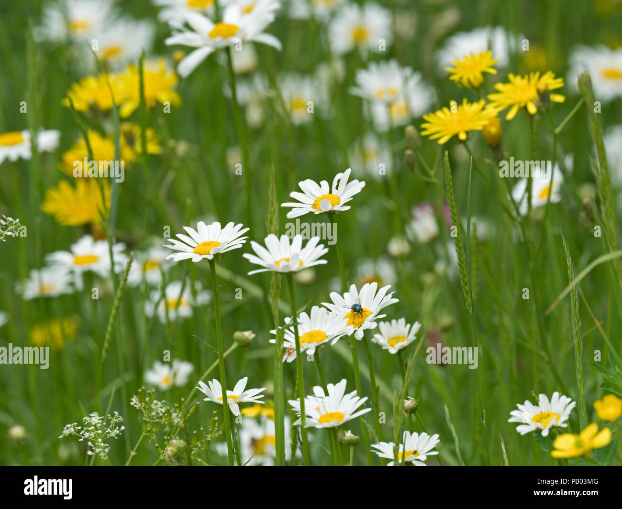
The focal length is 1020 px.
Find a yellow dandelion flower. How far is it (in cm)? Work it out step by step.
Location: (525, 92)
Edges: (490, 102), (563, 82)
Apparent span = √((563 - 490)² + (102 - 82)²) = 76 px
Actual span ≈ 3.9 cm
Distance from the camera = focal length · actual span / apparent span = 1020 · 3.9 / 76 = 52.3 cm
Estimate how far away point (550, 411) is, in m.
0.45
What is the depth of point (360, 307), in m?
0.44
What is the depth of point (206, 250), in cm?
43.9
